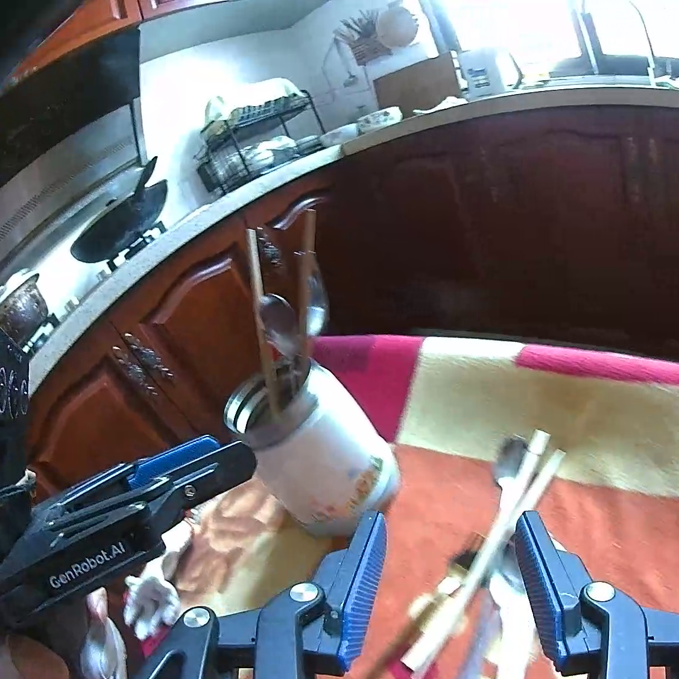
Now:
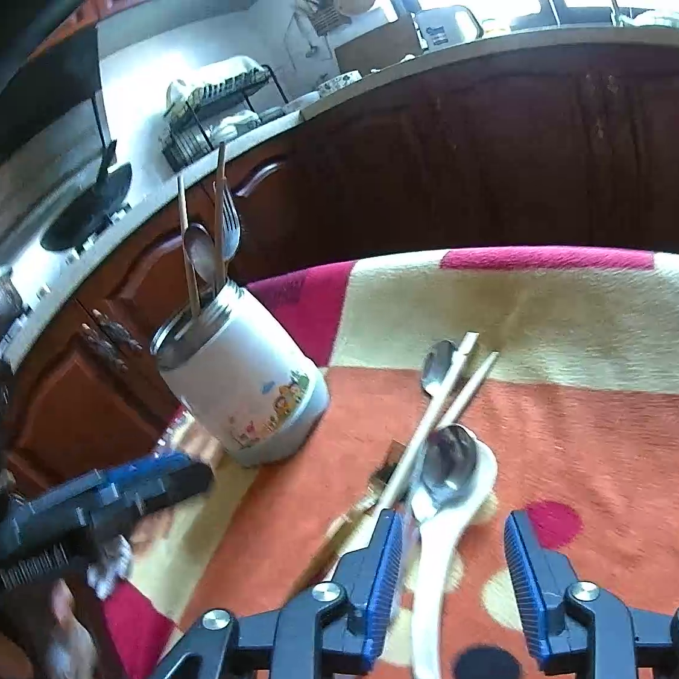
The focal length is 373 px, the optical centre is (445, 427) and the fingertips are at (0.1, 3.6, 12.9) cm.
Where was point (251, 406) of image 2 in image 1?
[334, 490]
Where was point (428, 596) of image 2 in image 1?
[510, 669]
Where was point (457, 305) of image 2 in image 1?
[528, 403]
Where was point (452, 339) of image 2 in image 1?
[523, 436]
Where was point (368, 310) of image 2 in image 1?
[441, 396]
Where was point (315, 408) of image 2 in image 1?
[390, 489]
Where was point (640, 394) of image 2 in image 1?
out of view
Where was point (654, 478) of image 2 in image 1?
out of view
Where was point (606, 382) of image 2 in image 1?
[657, 488]
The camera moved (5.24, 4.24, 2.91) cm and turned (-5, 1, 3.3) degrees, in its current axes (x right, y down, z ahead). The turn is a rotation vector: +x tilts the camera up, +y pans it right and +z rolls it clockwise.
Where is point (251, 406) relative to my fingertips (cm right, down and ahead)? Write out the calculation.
Match in image 1: (334, 490)
Lens distortion: too large to triangulate
Estimated depth ≈ 23.7 cm
Right of the camera ≈ -13.7 cm
Down from the camera ≈ -1.5 cm
From the fingertips = (right, down, depth) - fingertips = (-13.7, -1.5, 23.7) - (0.1, 3.6, 12.9) = (-13.8, -5.1, 10.8) cm
If I closed now, would that point be between the fingertips? no
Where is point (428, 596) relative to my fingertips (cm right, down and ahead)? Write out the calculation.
Match in image 1: (510, 669)
Lens distortion: too large to triangulate
Estimated depth ≈ 17.1 cm
Right of the camera ≈ -0.9 cm
Down from the camera ≈ 8.3 cm
From the fingertips = (right, down, depth) - fingertips = (-0.9, 8.3, 17.1) - (0.1, 3.6, 12.9) = (-1.0, 4.7, 4.2) cm
If I closed now, would that point be between the fingertips? no
